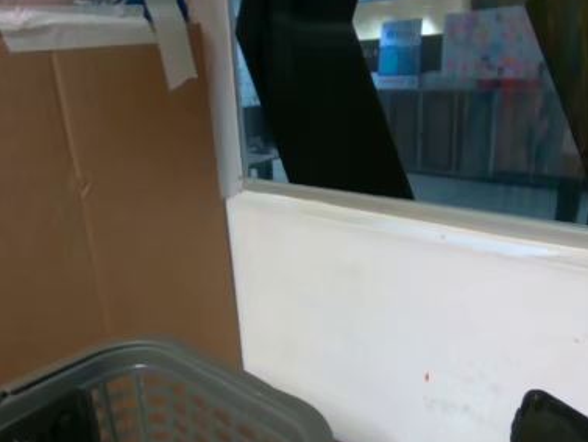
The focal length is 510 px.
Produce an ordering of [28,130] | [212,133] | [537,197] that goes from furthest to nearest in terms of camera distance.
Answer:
1. [212,133]
2. [28,130]
3. [537,197]

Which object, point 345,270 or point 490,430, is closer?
point 490,430

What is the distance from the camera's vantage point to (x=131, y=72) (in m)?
0.65

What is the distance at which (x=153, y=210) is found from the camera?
27.52 inches

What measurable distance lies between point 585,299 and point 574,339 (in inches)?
1.82

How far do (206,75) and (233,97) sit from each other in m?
0.06

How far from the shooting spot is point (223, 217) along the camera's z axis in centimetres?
79.4

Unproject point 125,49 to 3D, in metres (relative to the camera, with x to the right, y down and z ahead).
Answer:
(-0.209, -0.212, 0.637)

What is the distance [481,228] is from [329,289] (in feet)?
0.77

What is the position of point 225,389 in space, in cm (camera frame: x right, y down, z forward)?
(-6.3, 15.5, 46.1)

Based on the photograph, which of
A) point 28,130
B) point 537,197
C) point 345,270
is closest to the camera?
point 537,197

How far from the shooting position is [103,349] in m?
0.52

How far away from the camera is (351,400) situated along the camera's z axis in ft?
2.39

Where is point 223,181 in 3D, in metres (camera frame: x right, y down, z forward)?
(-0.108, -0.059, 0.785)

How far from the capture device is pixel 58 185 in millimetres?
596

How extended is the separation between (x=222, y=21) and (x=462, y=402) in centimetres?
61.0

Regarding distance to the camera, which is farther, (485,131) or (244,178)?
(244,178)

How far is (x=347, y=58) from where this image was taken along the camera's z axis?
63.7 cm

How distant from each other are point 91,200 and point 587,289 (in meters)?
0.56

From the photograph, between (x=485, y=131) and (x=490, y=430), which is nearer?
(x=485, y=131)

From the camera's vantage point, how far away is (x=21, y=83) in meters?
0.55

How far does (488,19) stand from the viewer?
1.683 ft

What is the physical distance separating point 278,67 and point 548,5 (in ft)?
1.16
